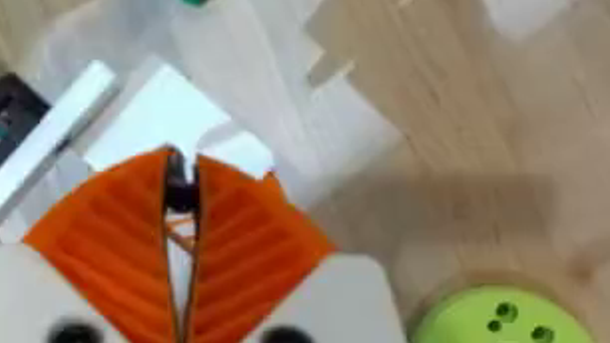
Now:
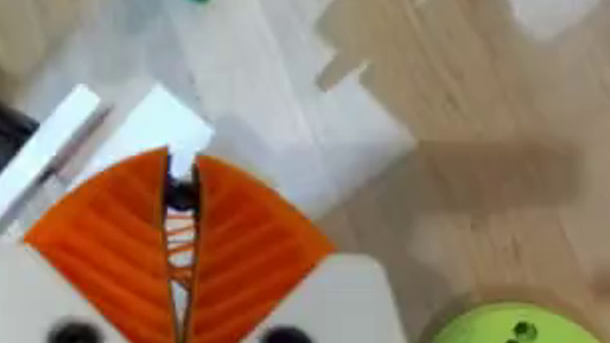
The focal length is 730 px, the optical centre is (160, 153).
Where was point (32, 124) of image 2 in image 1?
[49, 101]
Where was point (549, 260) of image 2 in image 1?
[527, 245]
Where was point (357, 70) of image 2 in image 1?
[345, 69]
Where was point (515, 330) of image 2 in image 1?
[497, 311]
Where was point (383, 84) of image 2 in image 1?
[369, 82]
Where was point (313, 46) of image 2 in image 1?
[303, 47]
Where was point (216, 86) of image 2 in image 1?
[212, 85]
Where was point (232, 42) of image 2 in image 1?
[227, 43]
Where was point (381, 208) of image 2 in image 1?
[369, 198]
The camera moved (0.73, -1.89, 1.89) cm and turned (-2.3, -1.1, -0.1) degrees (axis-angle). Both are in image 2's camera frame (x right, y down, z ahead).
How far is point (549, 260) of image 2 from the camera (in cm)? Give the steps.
In image 1: (527, 245)
Lens distortion: small
Without the rotation = (527, 245) rotated by (2.3, 1.1, 0.1) degrees = (543, 217)
Shift in y = 217 - 260 = -43 px
Pixels from centre = 217 - 153 = 64 px
Depth = (focal length * move down - pixels from centre * move ahead) / shift = (730 * (-1.89) - 64 * 1.89) / (-43) = (-1379.7 - 120.96) / (-43) = -1500.66 / (-43) = 34.9 cm
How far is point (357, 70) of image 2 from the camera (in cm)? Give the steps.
In image 1: (345, 69)
Lens distortion: small
Without the rotation = (345, 69) rotated by (2.3, 1.1, 0.1) degrees = (361, 39)
Shift in y = 39 - 70 = -31 px
Pixels from centre = 39 - 153 = -114 px
Depth = (focal length * move down - pixels from centre * move ahead) / shift = (730 * (-1.89) - (-114) * 1.89) / (-31) = (-1379.7 - (-215.46)) / (-31) = -1164.24 / (-31) = 37.6 cm
